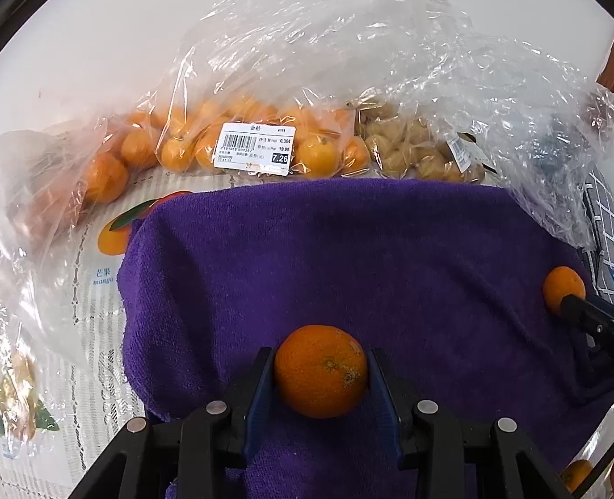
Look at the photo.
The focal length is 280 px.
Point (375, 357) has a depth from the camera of 9.5 cm.
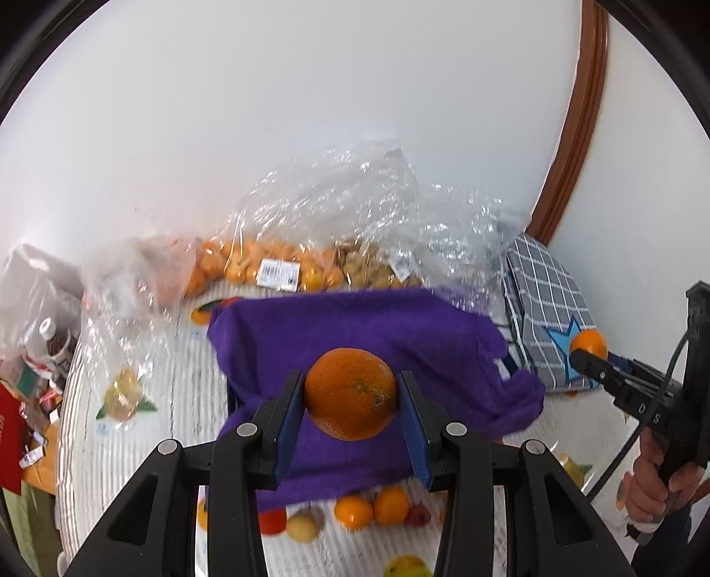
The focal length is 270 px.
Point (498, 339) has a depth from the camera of 32.4 cm.
